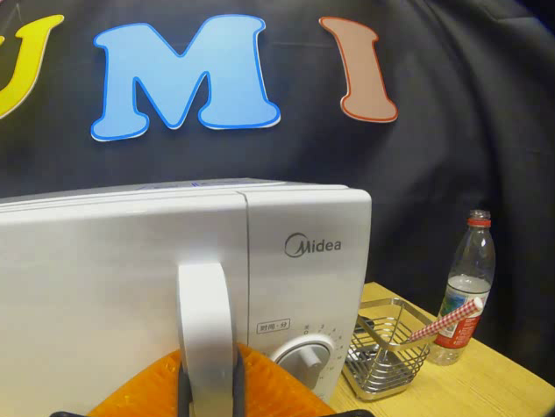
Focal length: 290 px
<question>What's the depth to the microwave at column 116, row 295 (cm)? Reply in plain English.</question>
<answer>Seen from the camera, the microwave at column 116, row 295 lies at a depth of 10.6 centimetres.</answer>
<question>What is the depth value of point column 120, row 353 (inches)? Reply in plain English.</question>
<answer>The distance between the lens and point column 120, row 353 is 4.2 inches.</answer>
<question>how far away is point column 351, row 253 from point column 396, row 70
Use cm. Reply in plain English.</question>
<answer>In the real scene, point column 396, row 70 and point column 351, row 253 are separated by 60.7 centimetres, point to point.</answer>
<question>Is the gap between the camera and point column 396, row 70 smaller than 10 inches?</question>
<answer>No</answer>
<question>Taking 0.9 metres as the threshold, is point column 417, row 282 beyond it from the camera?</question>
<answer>No</answer>
